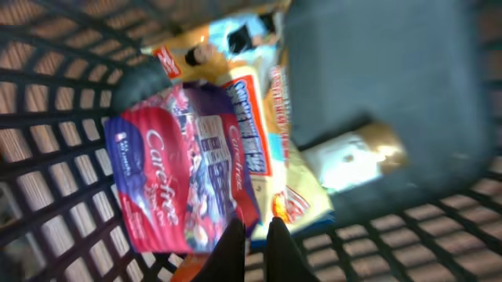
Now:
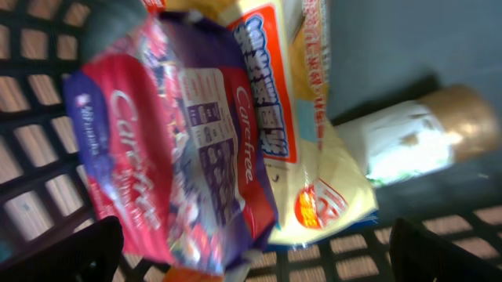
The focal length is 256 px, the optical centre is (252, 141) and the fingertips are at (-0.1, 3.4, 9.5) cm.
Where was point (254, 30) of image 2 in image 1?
[240, 89]
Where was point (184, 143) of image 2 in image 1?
[199, 162]
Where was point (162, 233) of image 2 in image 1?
[180, 226]
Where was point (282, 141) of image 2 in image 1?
[262, 161]
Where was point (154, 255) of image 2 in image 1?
[172, 245]
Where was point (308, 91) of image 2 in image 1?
[276, 127]
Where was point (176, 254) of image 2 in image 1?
[189, 241]
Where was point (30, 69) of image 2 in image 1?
[83, 115]
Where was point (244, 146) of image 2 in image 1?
[235, 165]
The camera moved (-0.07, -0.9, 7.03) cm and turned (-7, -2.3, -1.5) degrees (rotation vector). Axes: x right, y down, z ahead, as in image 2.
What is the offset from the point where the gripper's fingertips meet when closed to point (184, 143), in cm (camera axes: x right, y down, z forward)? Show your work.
In image 1: (199, 162)
Lens distortion: small
Without the rotation = (199, 162) rotated by (7, 2.3, 1.5) degrees = (210, 129)
Parallax in x = 210 - 184 = 26 px
Pixels from centre = 210 - 252 = -42 px
Depth = (focal length · move right - pixels from centre · move ahead) / parallax = (256 · (-0.07) - (-42) · 7.03) / 26 = (-17.92 - (-295.26)) / 26 = 277.34 / 26 = 10.7 cm
Right of the camera = (x - centre x) · depth / focal length = (184 - 252) · 10.7 / 256 = -2.8 cm
Down from the camera = (y - centre y) · depth / focal length = (143 - 141) · 10.7 / 256 = 0.1 cm
Offset = (right, down, depth) - fingertips = (-2.8, 0.1, 10.7) - (-0.1, 3.4, 9.5) = (-2.7, -3.3, 1.2) cm
Between the fingers? no
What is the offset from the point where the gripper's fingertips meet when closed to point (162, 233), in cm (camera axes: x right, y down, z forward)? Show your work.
In image 1: (180, 226)
Lens distortion: small
Without the rotation = (180, 226) rotated by (7, 2.3, 1.5) degrees = (191, 190)
Parallax in y = 190 - 233 = -43 px
Pixels from centre = 190 - 141 = 49 px
Depth = (focal length · move down - pixels from centre · move ahead) / parallax = (256 · (-0.9) - 49 · 7.03) / (-43) = (-230.4 - 344.47) / (-43) = -574.87 / (-43) = 13.4 cm
Right of the camera = (x - centre x) · depth / focal length = (162 - 252) · 13.4 / 256 = -4.7 cm
Down from the camera = (y - centre y) · depth / focal length = (233 - 141) · 13.4 / 256 = 4.8 cm
Offset = (right, down, depth) - fingertips = (-4.7, 4.8, 13.4) - (-0.1, 3.4, 9.5) = (-4.6, 1.4, 3.9) cm
Between the fingers? no
